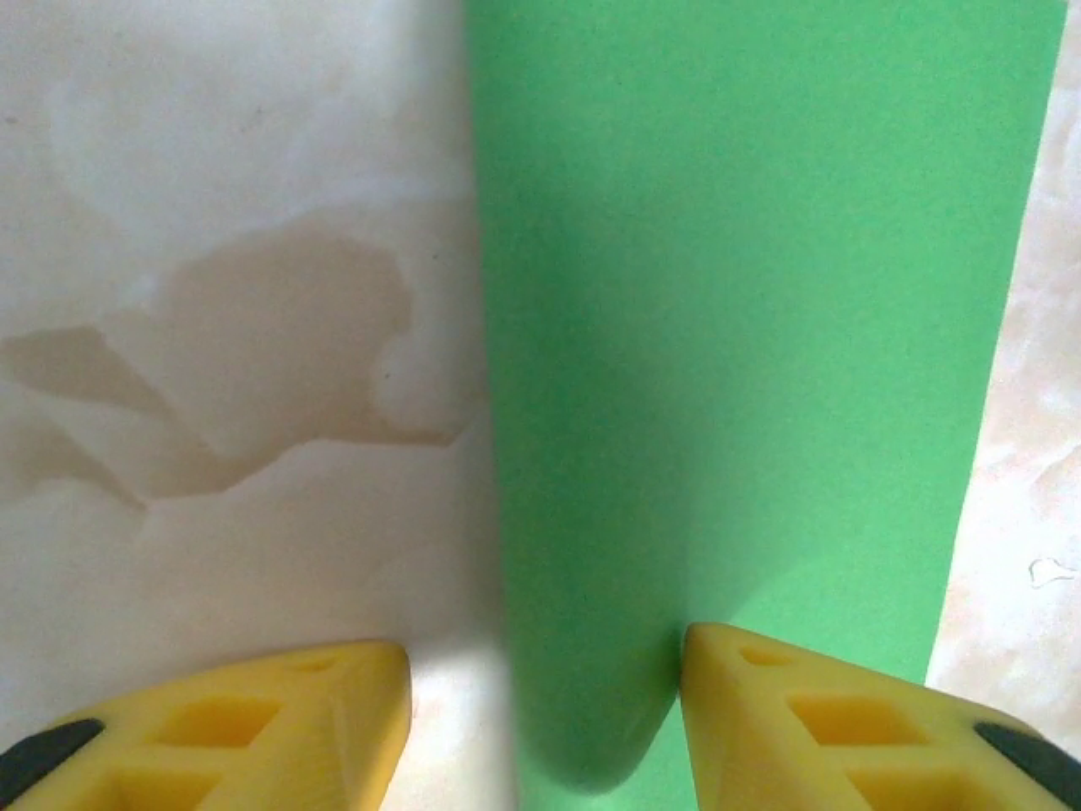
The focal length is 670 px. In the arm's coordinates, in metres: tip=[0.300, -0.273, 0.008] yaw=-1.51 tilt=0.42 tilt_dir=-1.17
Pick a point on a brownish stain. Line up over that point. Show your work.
Brownish stain: pixel (254, 364)
Spot straight below the gripper: (535, 653)
Gap right in the picture ≈ -0.031 m
Gap up in the picture ≈ 0.045 m
Picture right, in the arm's axes = (cos(yaw), sin(yaw)) = (cos(-1.51), sin(-1.51)) = (0.061, -0.998)
Picture up, in the arm's axes = (-sin(yaw), cos(yaw)) = (0.998, 0.061)
Move = gap right · picture right + gap up · picture up = -0.031 · (0.061, -0.998) + 0.045 · (0.998, 0.061) = (0.043, 0.034) m
Goal = tip + move = (0.300, -0.273) + (0.043, 0.034) = (0.343, -0.239) m
Distance to move = √(0.043² + 0.034²) = 0.055 m
Already lined up (within 0.02 m)? 0.055 ≥ 0.02, so no
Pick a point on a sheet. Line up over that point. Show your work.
Sheet: pixel (744, 304)
Spot straight below the gripper: (535, 653)
Gap right in the picture ≈ 0.027 m
Gap up in the picture ≈ 0.048 m
Picture right, in the arm's axes = (cos(yaw), sin(yaw)) = (cos(-1.51), sin(-1.51)) = (0.061, -0.998)
Picture up, in the arm's axes = (-sin(yaw), cos(yaw)) = (0.998, 0.061)
Move = gap right · picture right + gap up · picture up = 0.027 · (0.061, -0.998) + 0.048 · (0.998, 0.061) = (0.050, -0.024) m
Goal = tip + move = (0.300, -0.273) + (0.050, -0.024) = (0.350, -0.297) m
Distance to move = √(0.050² + (-0.024)²) = 0.055 m
Already lined up (within 0.02 m)? 0.055 ≥ 0.02, so no
